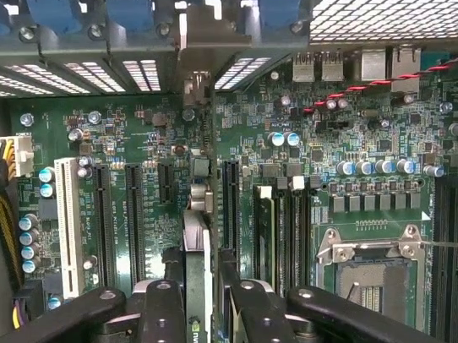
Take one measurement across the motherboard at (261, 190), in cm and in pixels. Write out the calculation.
Physical span ~ 27.1 cm
Edges: (27, 177), (435, 201)
Span in the image = sqrt((435 - 27)**2 + (201 - 177)**2) = 409 px
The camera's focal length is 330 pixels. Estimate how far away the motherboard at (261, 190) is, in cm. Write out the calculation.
Distance = focal length * physical span / span in the image = 330 * 27.1 / 409 = 21.9 cm
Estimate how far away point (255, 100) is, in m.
0.212
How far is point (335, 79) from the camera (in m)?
0.198
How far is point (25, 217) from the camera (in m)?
0.206
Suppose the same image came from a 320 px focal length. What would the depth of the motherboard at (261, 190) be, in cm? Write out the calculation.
Distance = focal length * physical span / span in the image = 320 * 27.1 / 409 = 21.2 cm
